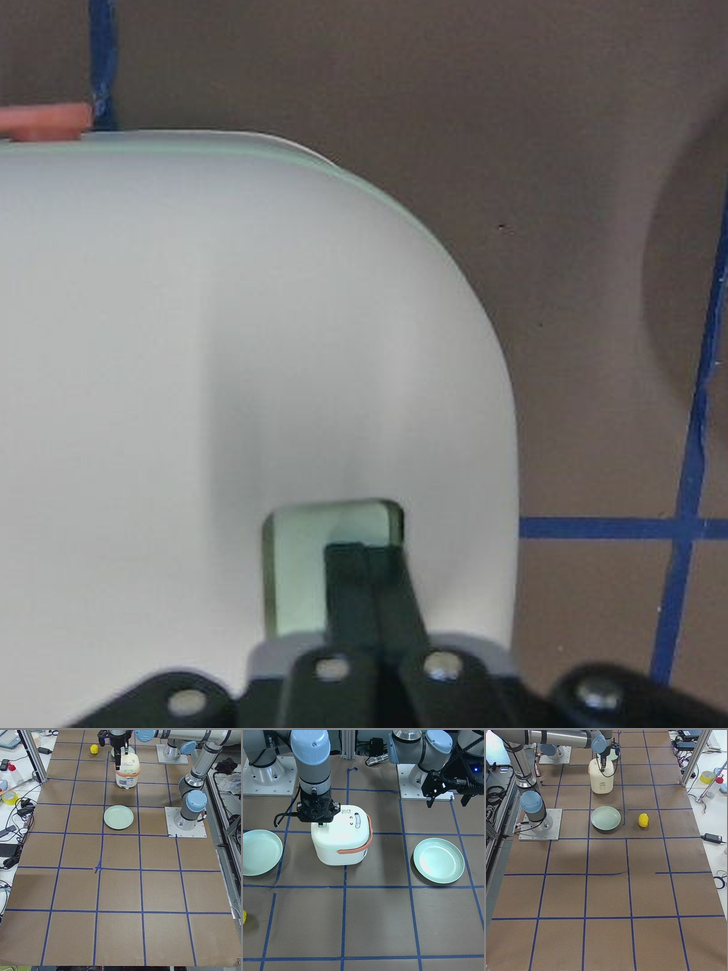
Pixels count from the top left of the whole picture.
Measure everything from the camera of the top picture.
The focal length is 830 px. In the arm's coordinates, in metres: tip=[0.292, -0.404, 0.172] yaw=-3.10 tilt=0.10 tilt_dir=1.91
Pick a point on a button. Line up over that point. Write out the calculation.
Button: at (308, 557)
Going straight down, the gripper lands at: (320, 362)
Gap right in the picture ≈ -0.010 m
Gap up in the picture ≈ 0.004 m
Picture right, in the arm's axes = (cos(yaw), sin(yaw)) = (cos(-3.10), sin(-3.10)) = (-0.999, -0.042)
Picture up, in the arm's axes = (-sin(yaw), cos(yaw)) = (0.042, -0.999)
Move = gap right × picture right + gap up × picture up = -0.010 × (-0.999, -0.042) + 0.004 × (0.042, -0.999) = (0.010, -0.004) m
Target = tip + move = (0.292, -0.404) + (0.010, -0.004) = (0.302, -0.408) m
Length of the move = √(0.010² + (-0.004)²) = 0.011 m
Lined up to begin with (within 0.02 m)? 0.011 < 0.02, so yes
